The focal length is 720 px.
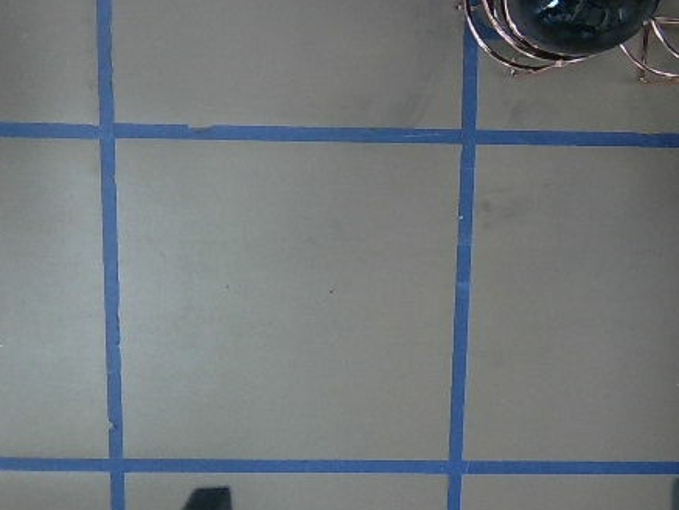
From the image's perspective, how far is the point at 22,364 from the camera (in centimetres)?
52.7

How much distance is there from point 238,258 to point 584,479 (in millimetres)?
299

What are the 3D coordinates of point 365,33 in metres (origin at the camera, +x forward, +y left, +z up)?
(0.474, -0.018, 0.148)

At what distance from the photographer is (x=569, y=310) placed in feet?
1.640

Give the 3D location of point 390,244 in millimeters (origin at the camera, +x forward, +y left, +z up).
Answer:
(498, -36, 7)

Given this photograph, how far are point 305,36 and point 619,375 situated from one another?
0.324 meters

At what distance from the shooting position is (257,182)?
496mm

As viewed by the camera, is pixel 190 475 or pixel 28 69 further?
pixel 190 475

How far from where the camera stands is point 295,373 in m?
0.519

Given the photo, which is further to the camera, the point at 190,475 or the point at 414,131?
the point at 190,475

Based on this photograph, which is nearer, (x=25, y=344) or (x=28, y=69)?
(x=28, y=69)

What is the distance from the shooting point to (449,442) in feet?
1.711

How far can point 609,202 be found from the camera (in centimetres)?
48.5

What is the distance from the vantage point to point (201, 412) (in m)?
0.527

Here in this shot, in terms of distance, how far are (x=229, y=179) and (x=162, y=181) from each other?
0.045m

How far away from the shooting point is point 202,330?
516 mm

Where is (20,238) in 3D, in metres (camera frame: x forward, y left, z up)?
(0.511, 0.217, 0.012)

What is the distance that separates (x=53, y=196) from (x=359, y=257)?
0.212 m

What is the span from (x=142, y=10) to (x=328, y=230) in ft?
0.625

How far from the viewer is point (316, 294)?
508 millimetres

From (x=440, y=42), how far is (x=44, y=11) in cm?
26.2
